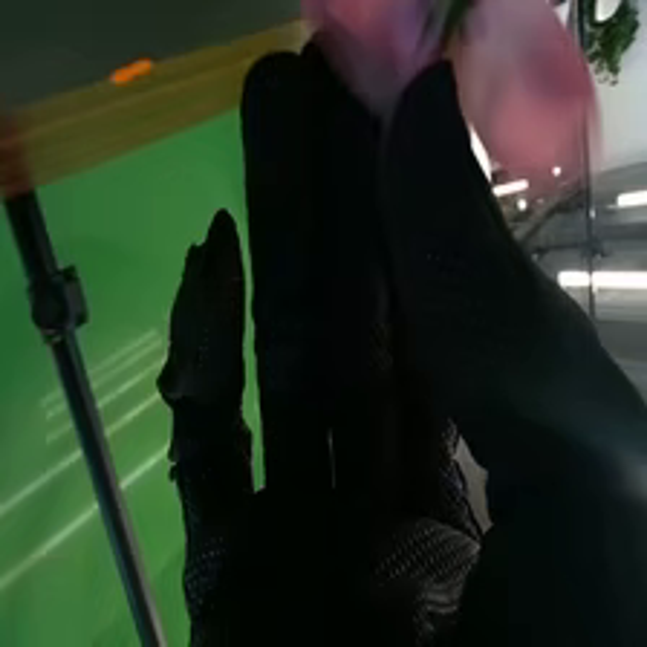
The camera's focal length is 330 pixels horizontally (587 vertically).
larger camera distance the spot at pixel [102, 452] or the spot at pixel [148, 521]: the spot at pixel [148, 521]
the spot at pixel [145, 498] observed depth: 106.2 cm
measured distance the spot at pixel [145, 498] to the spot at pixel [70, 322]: 91.3 cm
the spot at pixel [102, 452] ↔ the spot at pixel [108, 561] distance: 95.5 cm
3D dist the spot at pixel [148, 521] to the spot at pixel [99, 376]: 31.1 cm
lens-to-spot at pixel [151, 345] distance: 104.2 cm
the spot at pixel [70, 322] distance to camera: 29.0 cm
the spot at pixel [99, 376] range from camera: 96.2 cm
